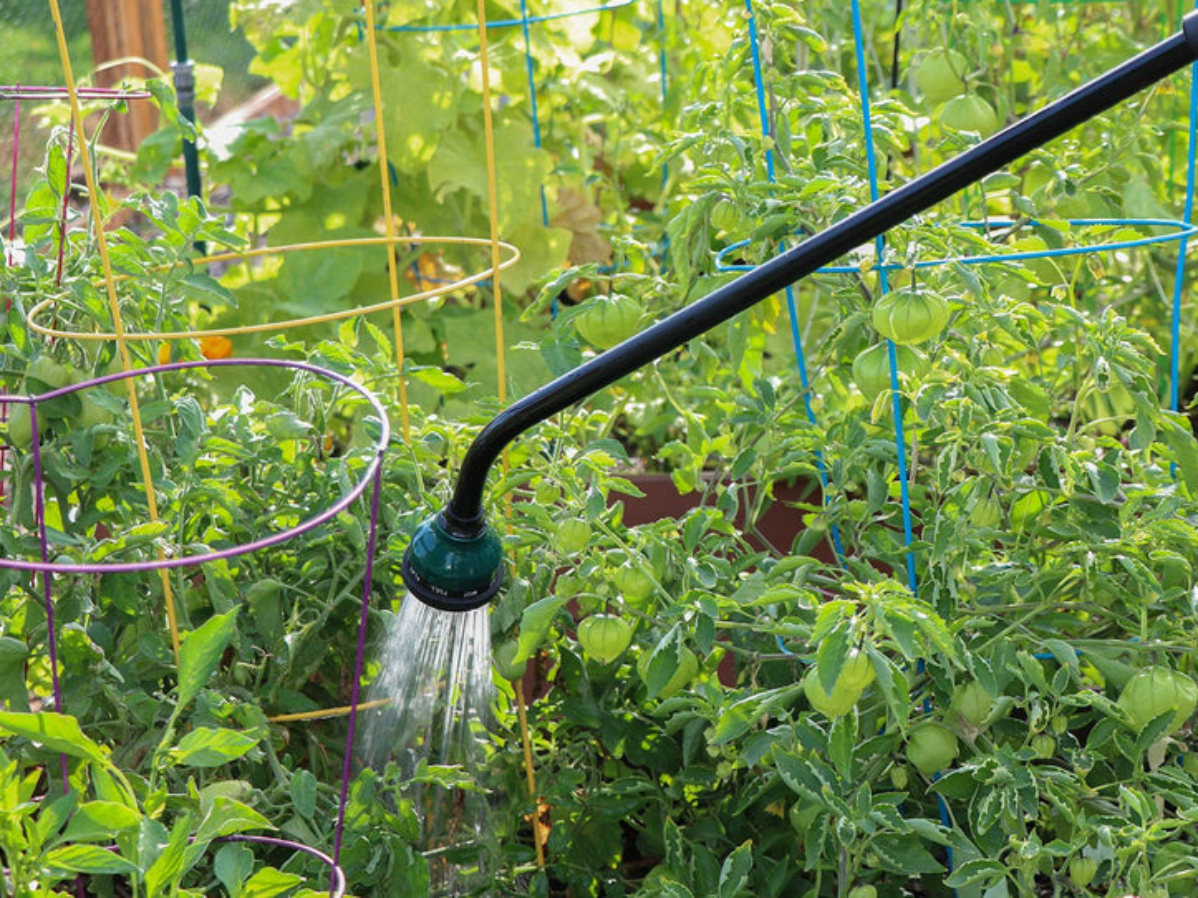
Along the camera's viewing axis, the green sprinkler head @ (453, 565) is 1.58 m out.
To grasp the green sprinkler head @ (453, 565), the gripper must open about 0.06 m.
